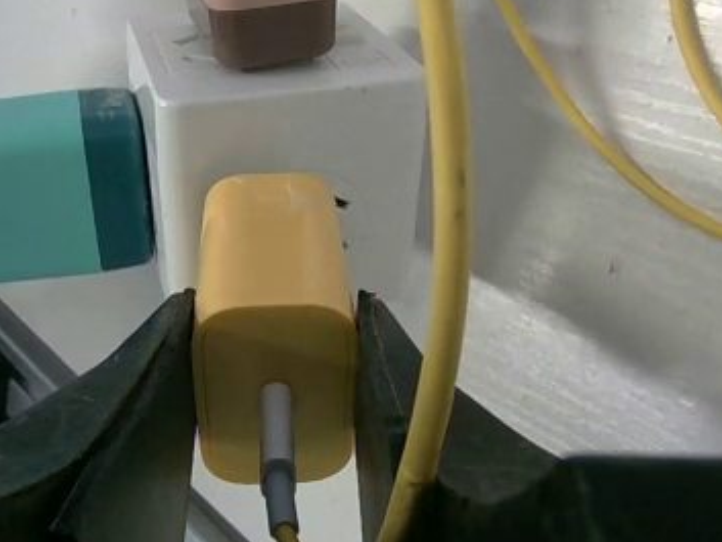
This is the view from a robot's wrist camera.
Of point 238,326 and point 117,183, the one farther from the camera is point 117,183.
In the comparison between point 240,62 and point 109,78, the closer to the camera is point 240,62.
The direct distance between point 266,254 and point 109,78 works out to 23.7 cm.
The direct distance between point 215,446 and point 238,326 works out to 3.1 cm.
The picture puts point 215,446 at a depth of 9.9 cm.
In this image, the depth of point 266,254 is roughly 13.7 cm.
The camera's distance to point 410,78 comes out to 16.4 cm.
